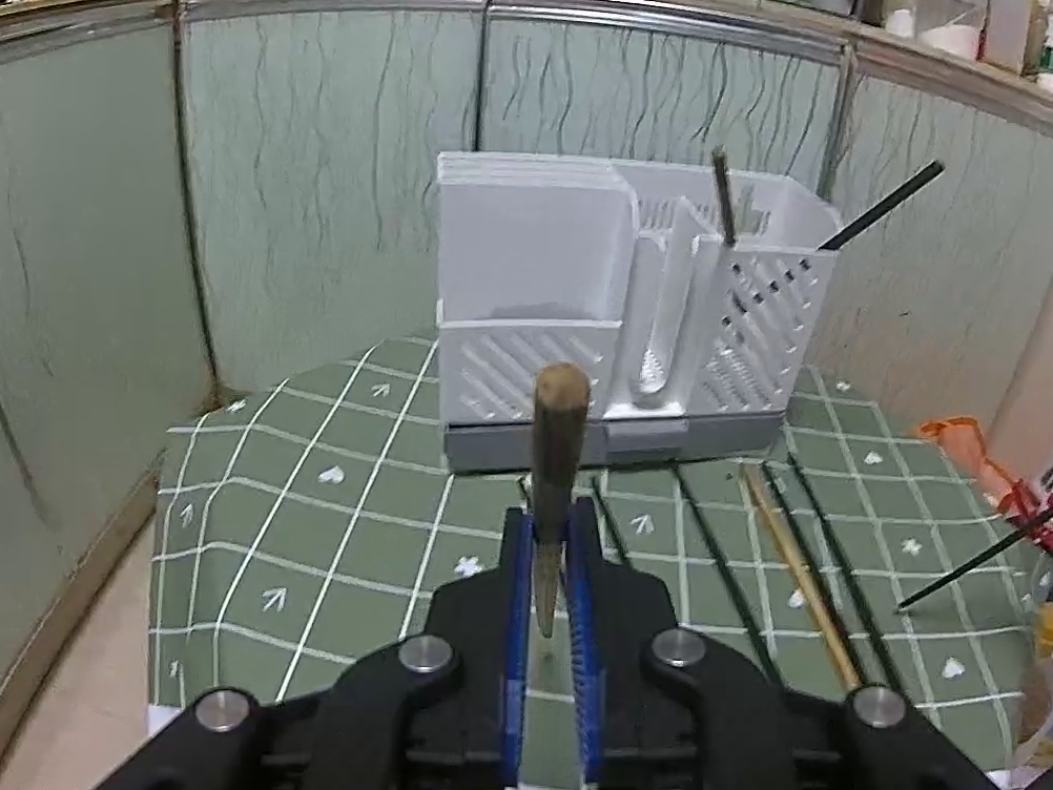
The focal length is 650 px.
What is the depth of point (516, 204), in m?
0.342
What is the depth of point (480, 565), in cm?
34.7
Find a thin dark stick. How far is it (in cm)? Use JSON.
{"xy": [835, 547], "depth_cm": 37.4}
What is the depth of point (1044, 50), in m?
0.652
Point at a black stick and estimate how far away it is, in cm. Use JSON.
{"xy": [929, 173], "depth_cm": 30.8}
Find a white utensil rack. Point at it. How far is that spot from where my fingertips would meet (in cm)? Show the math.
Where the fingertips would meet: pixel (541, 540), depth ≈ 13.1 cm
White utensil rack: pixel (596, 263), depth ≈ 36.2 cm
Ahead = object depth - fingertip depth = 36.2 - 13.1 = 23.1 cm
Right of the fingertips ≈ 3.0 cm
Down from the fingertips ≈ -9.6 cm
Total distance = sqrt(ahead^2 + right^2 + down^2) = sqrt(23.1^2 + 3.0^2 + (-9.6)^2) = 25.2 cm
